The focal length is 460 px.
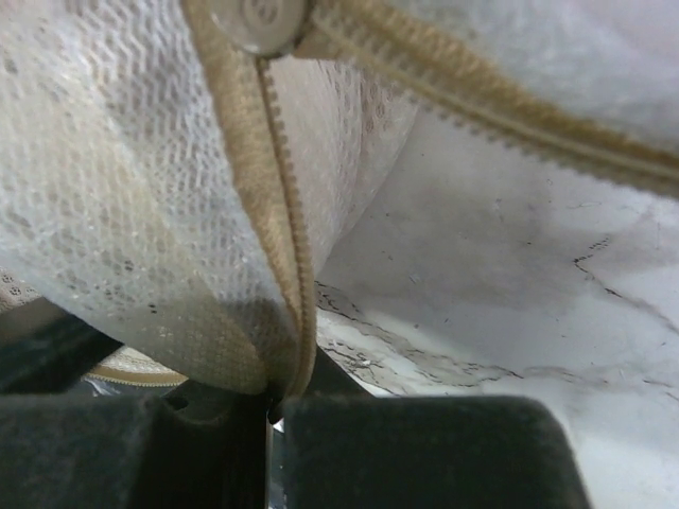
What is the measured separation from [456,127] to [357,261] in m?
0.055

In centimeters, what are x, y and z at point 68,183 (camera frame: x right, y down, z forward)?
(-4.2, -1.1, 6.8)

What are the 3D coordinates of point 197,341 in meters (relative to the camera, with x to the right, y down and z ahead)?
(-0.027, 0.016, 0.084)

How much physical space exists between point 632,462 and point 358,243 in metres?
0.097

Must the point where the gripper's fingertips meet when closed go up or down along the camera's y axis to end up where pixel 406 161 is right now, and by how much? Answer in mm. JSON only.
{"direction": "up", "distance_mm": 45}

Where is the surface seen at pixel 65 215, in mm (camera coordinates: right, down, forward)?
(-44, -6, 70)

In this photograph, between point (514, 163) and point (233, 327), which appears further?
point (514, 163)

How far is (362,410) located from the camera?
3.4 centimetres

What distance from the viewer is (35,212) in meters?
0.068

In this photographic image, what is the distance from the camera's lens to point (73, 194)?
0.069 meters

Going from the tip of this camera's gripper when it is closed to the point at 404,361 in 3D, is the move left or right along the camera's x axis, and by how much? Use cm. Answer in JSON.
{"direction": "right", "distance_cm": 4.2}

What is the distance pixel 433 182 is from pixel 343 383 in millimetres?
67

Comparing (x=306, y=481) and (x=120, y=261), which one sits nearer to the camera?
(x=306, y=481)

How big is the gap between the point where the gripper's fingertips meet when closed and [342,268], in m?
0.028

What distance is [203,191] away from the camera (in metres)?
0.073

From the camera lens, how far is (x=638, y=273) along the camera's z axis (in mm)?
110

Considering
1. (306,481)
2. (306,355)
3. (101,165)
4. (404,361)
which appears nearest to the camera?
(306,481)

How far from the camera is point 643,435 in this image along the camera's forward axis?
0.124 m

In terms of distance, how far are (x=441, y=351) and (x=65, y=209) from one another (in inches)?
4.63

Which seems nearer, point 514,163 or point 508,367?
point 514,163

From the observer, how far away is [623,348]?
0.119m

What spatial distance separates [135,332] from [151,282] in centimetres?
1.2

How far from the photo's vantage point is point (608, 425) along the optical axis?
0.129 metres

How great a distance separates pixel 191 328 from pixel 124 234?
0.021 metres

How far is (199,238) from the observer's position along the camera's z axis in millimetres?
76

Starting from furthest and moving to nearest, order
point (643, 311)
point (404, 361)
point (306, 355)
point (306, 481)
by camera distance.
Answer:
point (404, 361) → point (643, 311) → point (306, 355) → point (306, 481)

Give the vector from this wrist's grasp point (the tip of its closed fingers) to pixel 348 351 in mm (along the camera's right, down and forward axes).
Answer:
(23, 17, 27)
